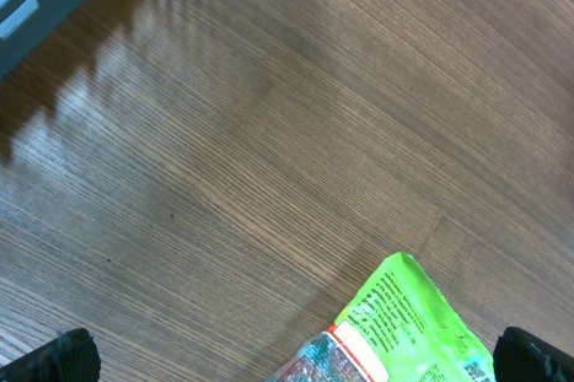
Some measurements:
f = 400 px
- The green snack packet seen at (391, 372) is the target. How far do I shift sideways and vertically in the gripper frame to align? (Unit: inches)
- Move the gripper 2.4 in right and 5.3 in down.
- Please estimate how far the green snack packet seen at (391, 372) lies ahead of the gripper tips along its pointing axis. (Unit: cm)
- 11.4 cm or so.
